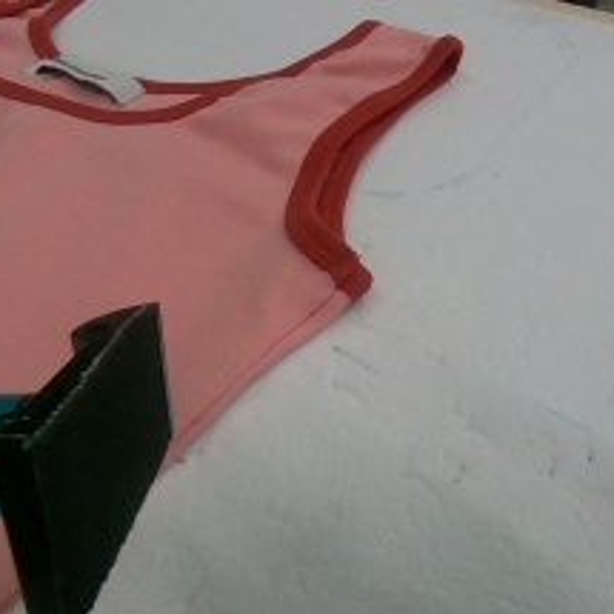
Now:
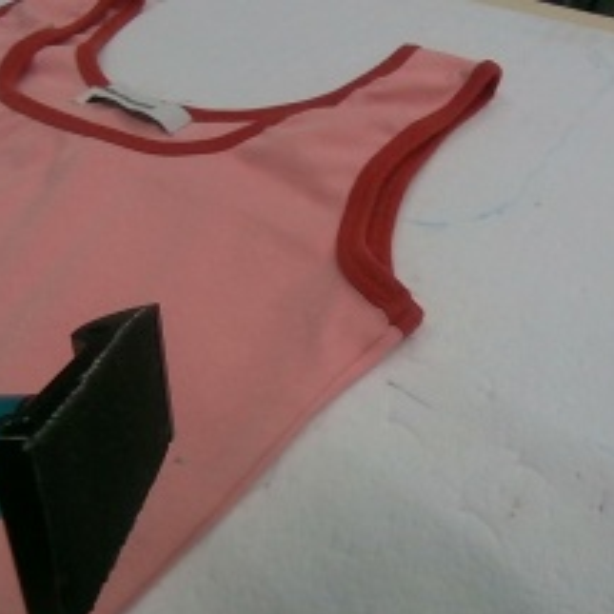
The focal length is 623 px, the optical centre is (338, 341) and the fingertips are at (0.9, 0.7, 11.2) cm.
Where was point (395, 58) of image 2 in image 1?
[356, 33]
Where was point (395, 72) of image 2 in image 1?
[355, 47]
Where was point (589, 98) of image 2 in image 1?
[551, 76]
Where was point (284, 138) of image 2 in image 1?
[237, 109]
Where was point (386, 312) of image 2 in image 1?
[334, 277]
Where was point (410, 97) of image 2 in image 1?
[369, 71]
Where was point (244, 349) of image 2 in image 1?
[183, 314]
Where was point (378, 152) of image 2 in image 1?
[333, 123]
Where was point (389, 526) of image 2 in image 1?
[328, 493]
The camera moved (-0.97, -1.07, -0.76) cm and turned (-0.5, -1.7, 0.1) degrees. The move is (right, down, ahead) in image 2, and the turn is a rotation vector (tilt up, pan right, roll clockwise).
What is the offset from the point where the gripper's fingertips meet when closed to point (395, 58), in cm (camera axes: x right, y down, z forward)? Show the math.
Same point in image 1: (356, 33)
Lens distortion: small
Without the rotation = (356, 33) rotated by (0.5, 1.7, -0.1) degrees = (374, 26)
Parallax in y = 26 - 58 = -32 px
Pixels from centre = 26 - 341 = -315 px
Depth = (focal length * move down - pixels from centre * move ahead) / parallax = (623 * (-1.07) - (-315) * (-0.76)) / (-32) = (-666.61 - 239.4) / (-32) = -906.01 / (-32) = 28.3 cm
Right of the camera = (x - centre x) * depth / focal length = (395 - 338) * 28.3 / 623 = 2.6 cm
Down from the camera = (y - centre y) * depth / focal length = (58 - 341) * 28.3 / 623 = -12.9 cm
Offset = (right, down, depth) - fingertips = (2.6, -12.9, 28.3) - (0.9, 0.7, 11.2) = (1.7, -13.6, 17.1) cm
If I closed now, would that point be between the fingertips? no
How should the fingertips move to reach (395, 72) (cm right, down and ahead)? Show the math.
Same point in image 1: (355, 47)
Lens distortion: small
Without the rotation = (355, 47) rotated by (0.5, 1.7, -0.1) degrees = (373, 40)
Parallax in y = 40 - 72 = -32 px
Pixels from centre = 40 - 341 = -301 px
Depth = (focal length * move down - pixels from centre * move ahead) / parallax = (623 * (-1.07) - (-301) * (-0.76)) / (-32) = (-666.61 - 228.76) / (-32) = -895.37 / (-32) = 28.0 cm
Right of the camera = (x - centre x) * depth / focal length = (395 - 338) * 28.0 / 623 = 2.6 cm
Down from the camera = (y - centre y) * depth / focal length = (72 - 341) * 28.0 / 623 = -12.1 cm
Offset = (right, down, depth) - fingertips = (2.6, -12.1, 28.0) - (0.9, 0.7, 11.2) = (1.7, -12.8, 16.8) cm
If I closed now, would that point be between the fingertips? no
